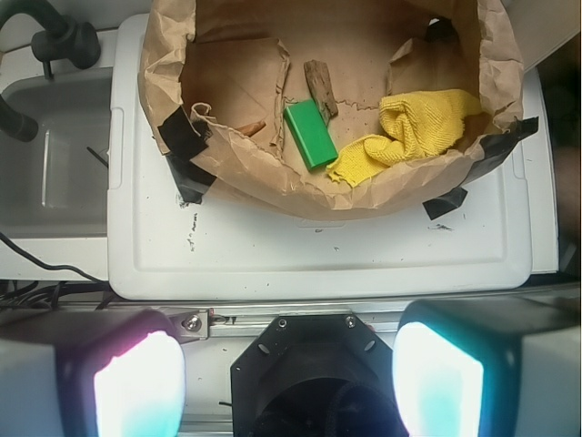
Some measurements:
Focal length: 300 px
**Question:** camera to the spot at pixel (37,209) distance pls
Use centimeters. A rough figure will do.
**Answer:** 36 cm.

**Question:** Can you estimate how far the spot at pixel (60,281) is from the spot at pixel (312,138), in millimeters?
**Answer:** 293 mm.

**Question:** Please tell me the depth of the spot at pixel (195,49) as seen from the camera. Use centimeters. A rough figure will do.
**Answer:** 29 cm.

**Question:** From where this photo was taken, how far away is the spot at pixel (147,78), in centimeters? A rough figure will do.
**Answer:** 17 cm.

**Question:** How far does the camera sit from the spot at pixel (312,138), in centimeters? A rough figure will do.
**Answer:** 27 cm.

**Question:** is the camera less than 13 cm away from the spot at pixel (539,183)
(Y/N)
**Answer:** N.

